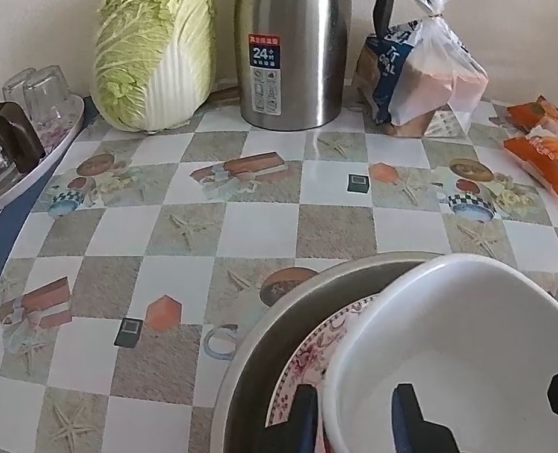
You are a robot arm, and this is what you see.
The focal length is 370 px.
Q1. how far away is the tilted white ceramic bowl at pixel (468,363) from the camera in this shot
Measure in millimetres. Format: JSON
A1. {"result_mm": 140}

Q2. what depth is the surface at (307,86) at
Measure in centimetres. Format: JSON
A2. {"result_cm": 38.5}

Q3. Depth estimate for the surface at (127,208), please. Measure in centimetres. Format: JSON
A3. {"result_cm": 35.1}

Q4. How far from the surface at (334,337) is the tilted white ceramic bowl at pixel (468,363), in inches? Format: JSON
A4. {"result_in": 3.1}

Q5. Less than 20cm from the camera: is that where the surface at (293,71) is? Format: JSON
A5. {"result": false}

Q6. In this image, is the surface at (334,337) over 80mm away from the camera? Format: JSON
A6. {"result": true}

